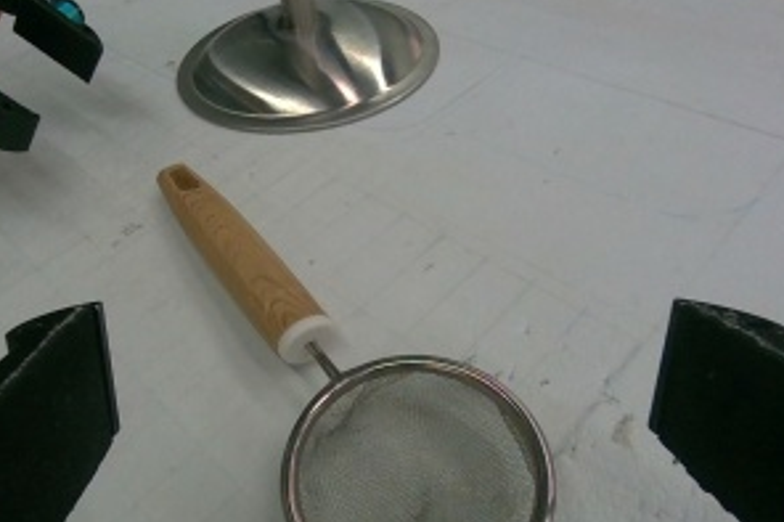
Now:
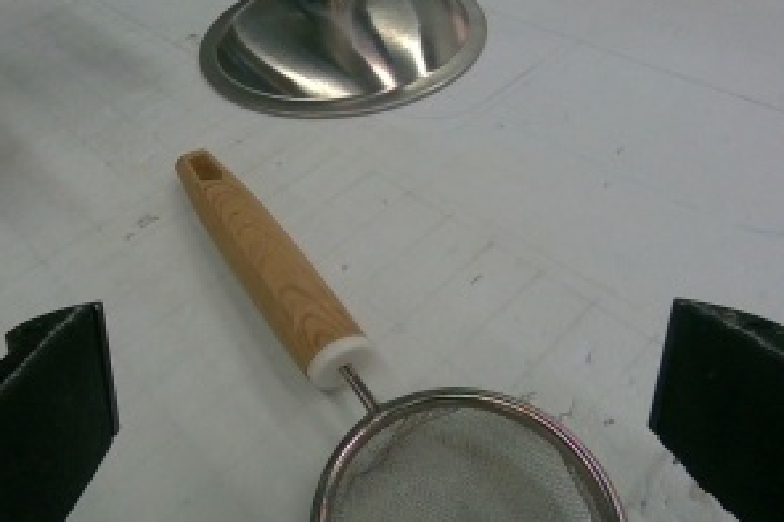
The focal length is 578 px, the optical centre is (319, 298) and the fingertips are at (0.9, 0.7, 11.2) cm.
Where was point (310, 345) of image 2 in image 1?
[278, 325]
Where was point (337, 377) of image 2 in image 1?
[304, 354]
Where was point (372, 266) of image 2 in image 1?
[336, 259]
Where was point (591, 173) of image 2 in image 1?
[532, 172]
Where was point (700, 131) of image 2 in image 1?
[627, 131]
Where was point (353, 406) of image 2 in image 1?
[319, 379]
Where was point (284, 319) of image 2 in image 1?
[256, 304]
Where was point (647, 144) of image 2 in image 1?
[581, 145]
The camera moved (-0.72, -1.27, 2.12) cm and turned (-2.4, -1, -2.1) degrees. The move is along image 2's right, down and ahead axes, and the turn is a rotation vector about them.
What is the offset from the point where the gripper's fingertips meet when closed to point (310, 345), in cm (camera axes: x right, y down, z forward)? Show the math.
In image 1: (278, 325)
Lens distortion: small
Without the rotation = (278, 325) rotated by (2.4, 1, 2.1) degrees = (288, 299)
Disparity in y = 299 - 345 = -46 px
Pixels from centre = 299 - 298 = 1 px
Depth = (focal length · move down - pixels from centre · move ahead) / disparity = (578 · (-1.27) - 1 · 2.12) / (-46) = (-734.06 - 2.12) / (-46) = -736.18 / (-46) = 16.0 cm
Right of the camera = (x - centre x) · depth / focal length = (310 - 319) · 16.0 / 578 = -0.2 cm
Down from the camera = (y - centre y) · depth / focal length = (345 - 298) · 16.0 / 578 = 1.3 cm
Offset = (right, down, depth) - fingertips = (-0.2, 1.3, 16.0) - (0.9, 0.7, 11.2) = (-1.1, 0.6, 4.8) cm
If I closed now, would that point be between the fingertips? no
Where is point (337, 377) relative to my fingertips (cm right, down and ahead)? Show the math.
In image 1: (304, 354)
Lens distortion: small
Without the rotation = (304, 354) rotated by (2.4, 1, 2.1) degrees = (313, 329)
Disparity in y = 329 - 377 = -48 px
Pixels from centre = 329 - 298 = 31 px
Depth = (focal length · move down - pixels from centre · move ahead) / disparity = (578 · (-1.27) - 31 · 2.12) / (-48) = (-734.06 - 65.72) / (-48) = -799.78 / (-48) = 16.7 cm
Right of the camera = (x - centre x) · depth / focal length = (337 - 319) · 16.7 / 578 = 0.5 cm
Down from the camera = (y - centre y) · depth / focal length = (377 - 298) · 16.7 / 578 = 2.3 cm
Offset = (right, down, depth) - fingertips = (0.5, 2.3, 16.7) - (0.9, 0.7, 11.2) = (-0.4, 1.6, 5.5) cm
If I closed now, would that point be between the fingertips? no
